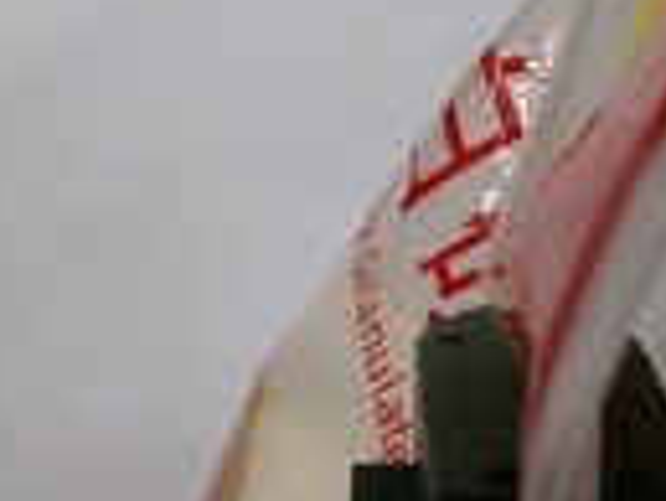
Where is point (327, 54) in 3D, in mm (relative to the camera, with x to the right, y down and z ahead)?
(-1, -56, 337)

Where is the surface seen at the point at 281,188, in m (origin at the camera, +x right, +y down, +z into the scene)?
(-0.013, -0.016, 0.300)

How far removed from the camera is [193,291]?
0.890 feet

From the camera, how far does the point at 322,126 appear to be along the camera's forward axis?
1.048 ft

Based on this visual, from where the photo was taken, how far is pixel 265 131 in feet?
1.020

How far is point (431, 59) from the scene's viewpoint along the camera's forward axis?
0.352m

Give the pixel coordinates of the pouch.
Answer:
[477, 204]

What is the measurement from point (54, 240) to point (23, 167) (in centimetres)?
2.2

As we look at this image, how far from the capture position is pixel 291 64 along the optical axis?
0.330m

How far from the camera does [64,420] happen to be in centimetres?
24.0

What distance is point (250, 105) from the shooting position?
0.314m

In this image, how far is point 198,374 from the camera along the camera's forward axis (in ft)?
0.845
